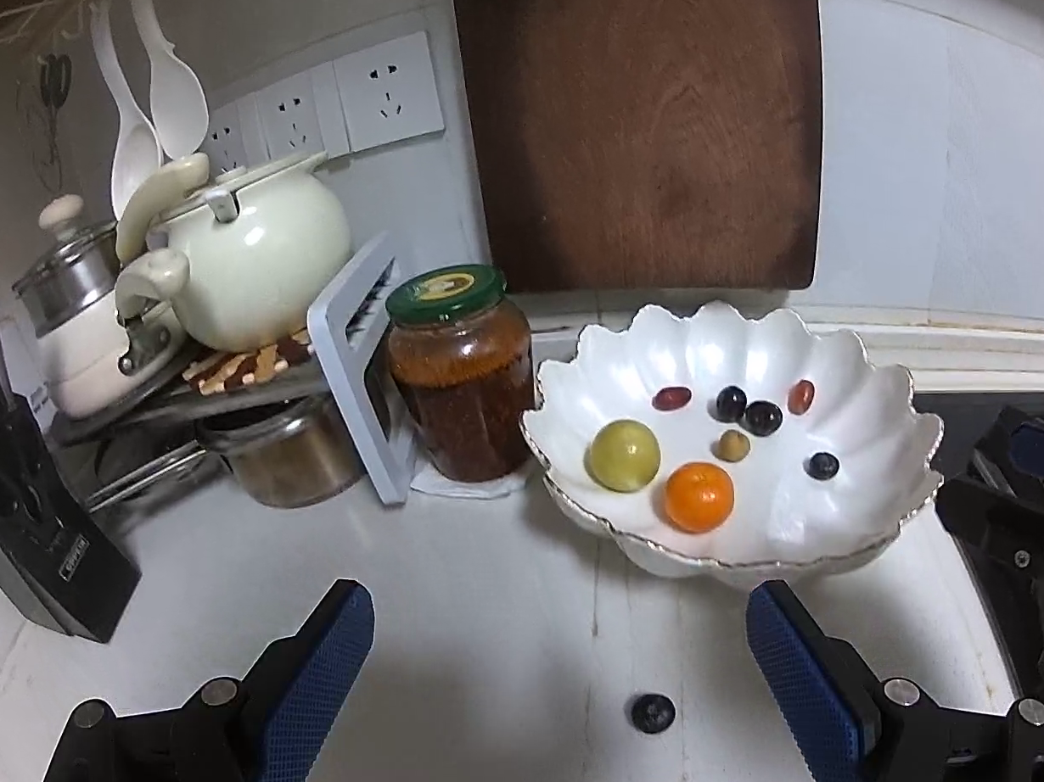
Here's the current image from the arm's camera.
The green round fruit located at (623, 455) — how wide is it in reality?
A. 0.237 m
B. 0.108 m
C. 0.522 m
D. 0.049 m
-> D
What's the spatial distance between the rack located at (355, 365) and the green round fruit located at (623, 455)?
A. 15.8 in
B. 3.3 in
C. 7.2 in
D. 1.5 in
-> C
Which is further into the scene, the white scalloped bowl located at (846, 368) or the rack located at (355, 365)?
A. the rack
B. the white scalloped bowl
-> B
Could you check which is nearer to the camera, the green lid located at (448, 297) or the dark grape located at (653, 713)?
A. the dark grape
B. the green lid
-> A
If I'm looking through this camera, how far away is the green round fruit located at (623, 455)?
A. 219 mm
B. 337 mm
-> B
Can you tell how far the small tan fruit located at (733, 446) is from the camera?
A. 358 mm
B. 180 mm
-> A
